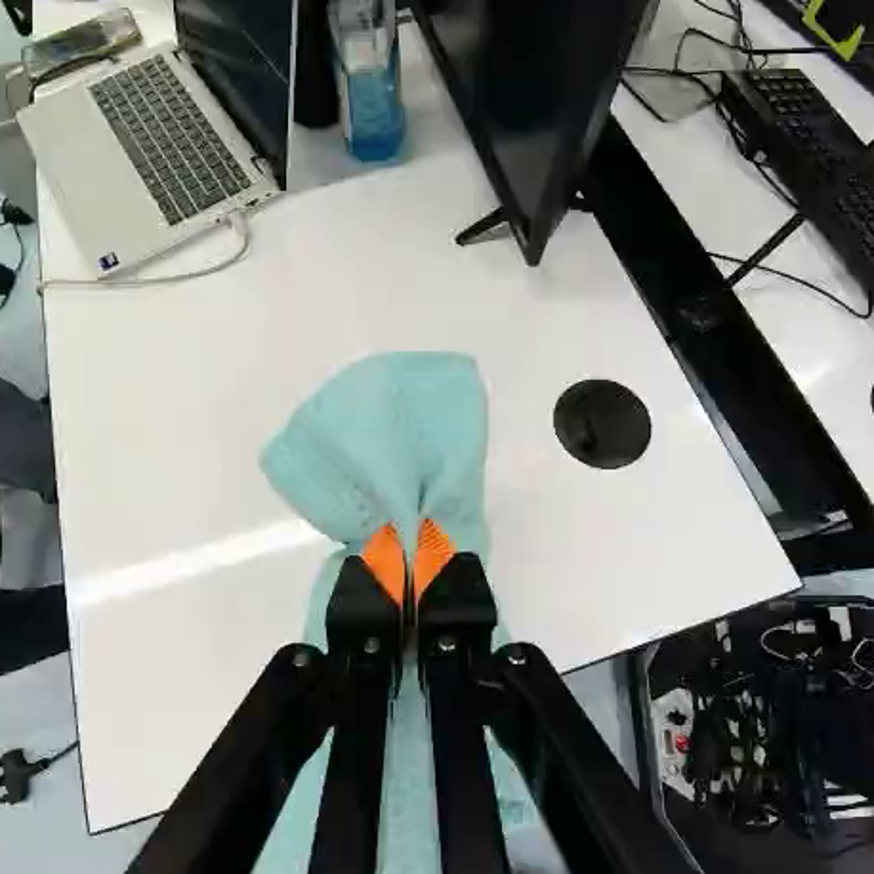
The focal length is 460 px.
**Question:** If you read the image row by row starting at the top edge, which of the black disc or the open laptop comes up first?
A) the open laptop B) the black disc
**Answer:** A) the open laptop

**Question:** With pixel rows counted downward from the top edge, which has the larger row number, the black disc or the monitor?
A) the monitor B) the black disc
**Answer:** B) the black disc

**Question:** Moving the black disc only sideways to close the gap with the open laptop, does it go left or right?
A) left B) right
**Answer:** A) left

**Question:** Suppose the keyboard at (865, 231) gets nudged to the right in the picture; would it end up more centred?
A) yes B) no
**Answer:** B) no

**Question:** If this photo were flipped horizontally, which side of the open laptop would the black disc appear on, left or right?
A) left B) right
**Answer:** A) left

